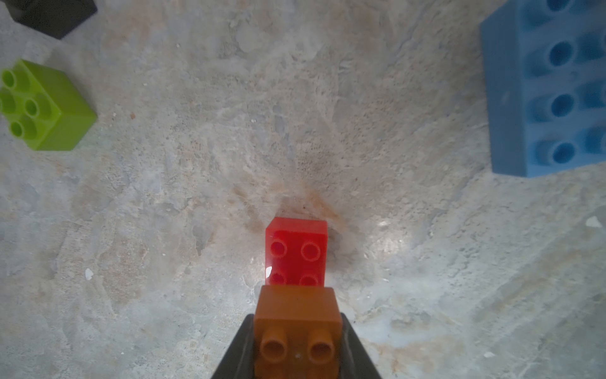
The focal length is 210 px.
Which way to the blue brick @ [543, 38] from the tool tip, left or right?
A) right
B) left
A
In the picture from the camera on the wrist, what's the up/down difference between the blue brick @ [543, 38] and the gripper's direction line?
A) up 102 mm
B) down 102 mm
A
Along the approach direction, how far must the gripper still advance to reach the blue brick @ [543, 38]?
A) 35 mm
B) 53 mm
A
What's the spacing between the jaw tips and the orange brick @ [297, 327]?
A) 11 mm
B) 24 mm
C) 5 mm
B
